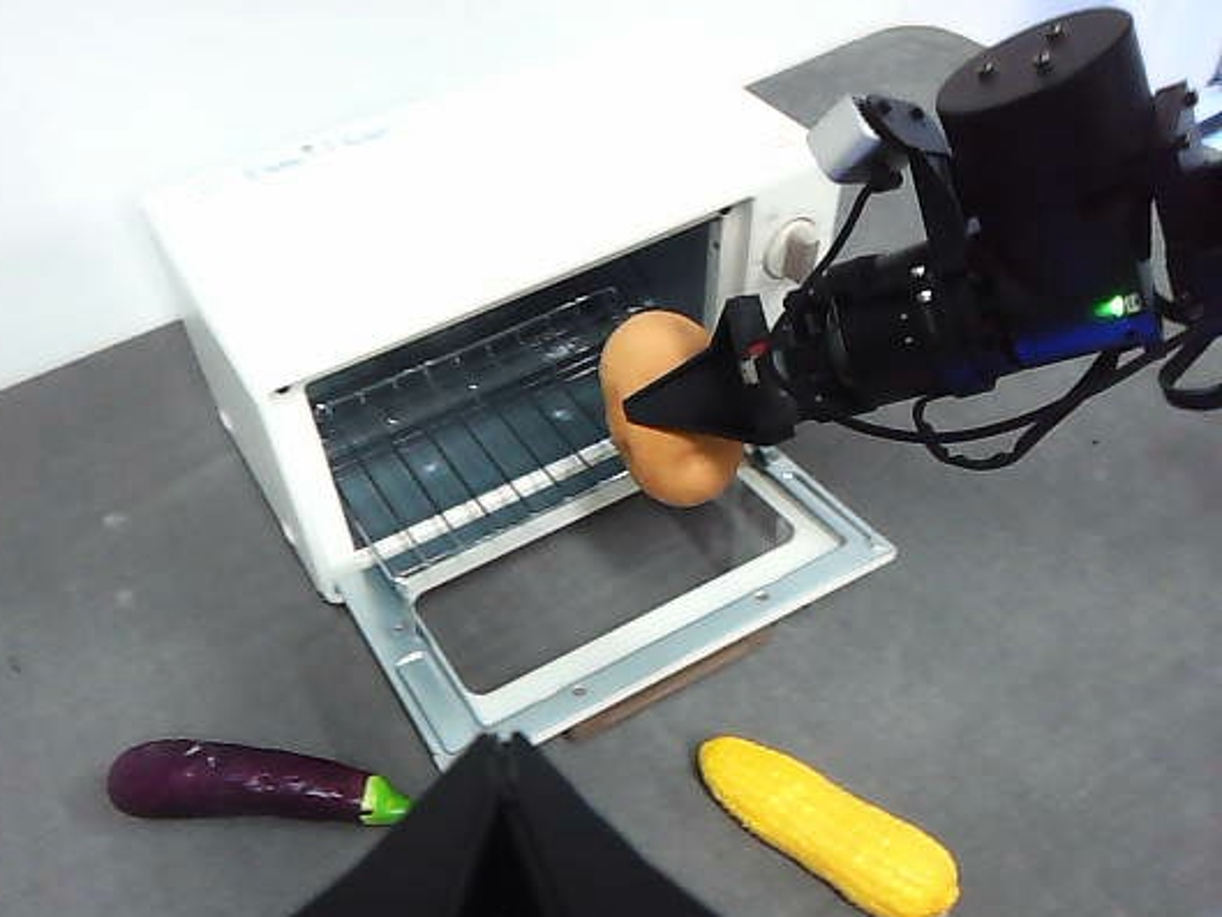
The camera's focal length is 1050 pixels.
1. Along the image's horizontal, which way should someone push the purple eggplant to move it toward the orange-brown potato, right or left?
right
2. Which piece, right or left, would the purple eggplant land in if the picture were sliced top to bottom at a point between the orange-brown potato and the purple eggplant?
left
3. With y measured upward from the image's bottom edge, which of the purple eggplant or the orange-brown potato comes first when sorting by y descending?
the orange-brown potato
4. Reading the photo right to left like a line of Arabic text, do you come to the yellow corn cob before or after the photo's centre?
before
